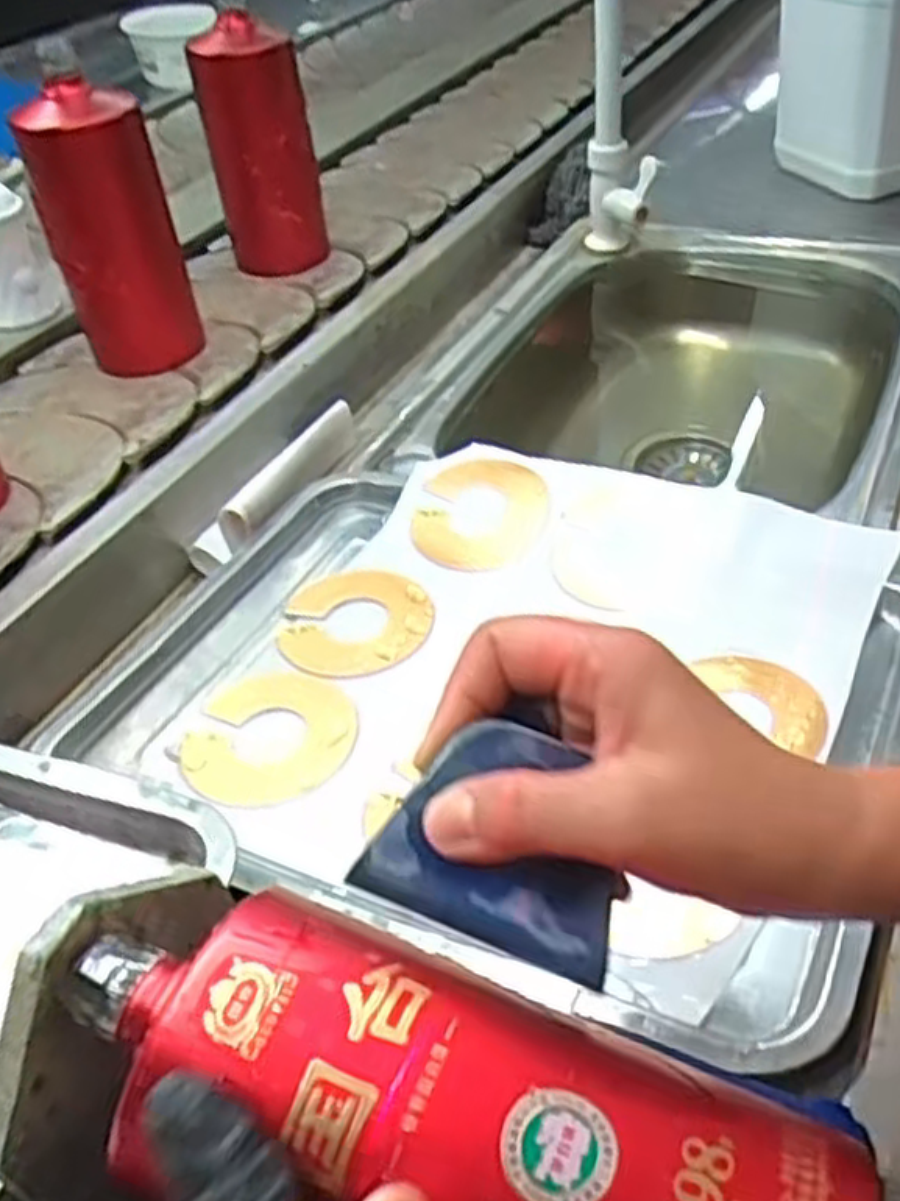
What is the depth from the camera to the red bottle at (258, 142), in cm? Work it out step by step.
Edge pixels: (231, 8), (288, 277)
Physical size across the line of sight: about 22.6 cm
Size in the image = sqrt((288 - 231)^2 + (277 - 8)^2) = 275 px
Focal length: about 1040 px
Distance from the camera = focal length * physical size / size in the image = 1040 * 22.6 / 275 = 85.5 cm
